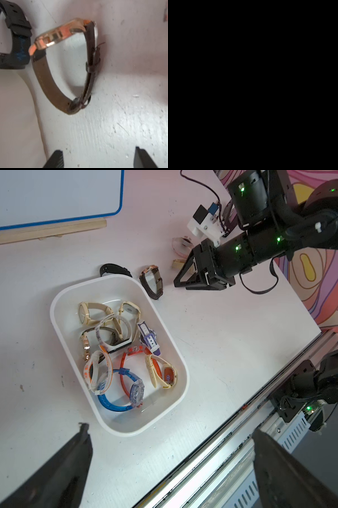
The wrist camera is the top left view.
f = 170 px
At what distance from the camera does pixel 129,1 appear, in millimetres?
109 millimetres, roughly.
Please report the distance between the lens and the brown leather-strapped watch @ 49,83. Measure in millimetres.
It's about 151 millimetres away.
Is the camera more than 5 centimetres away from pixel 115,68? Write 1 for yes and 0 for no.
1
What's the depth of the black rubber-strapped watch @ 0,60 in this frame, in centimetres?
Looks like 15.3 centimetres.
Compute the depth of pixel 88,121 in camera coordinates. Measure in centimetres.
It's roughly 16.5 centimetres from the lens.
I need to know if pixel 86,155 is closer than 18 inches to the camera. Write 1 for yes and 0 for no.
1
